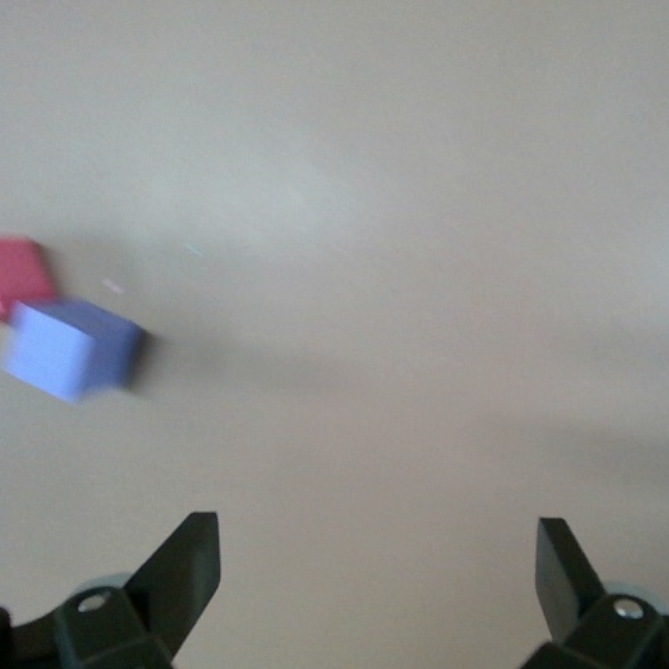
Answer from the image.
horizontal and vertical end effector correction for the purple block at <71, 349> = Left by 256 mm, then up by 33 mm
gripper advance to level with the purple block at <71, 349> = 256 mm
the pink block at <4, 271> separation from fingertips = 433 mm
